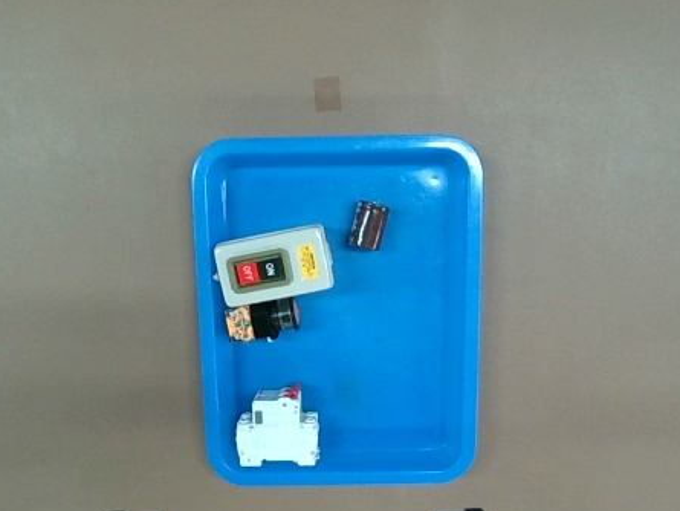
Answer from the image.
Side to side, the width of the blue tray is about 10.2 inches.
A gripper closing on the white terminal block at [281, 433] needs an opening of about 3.0 inches.
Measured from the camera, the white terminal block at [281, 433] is 22.3 inches away.
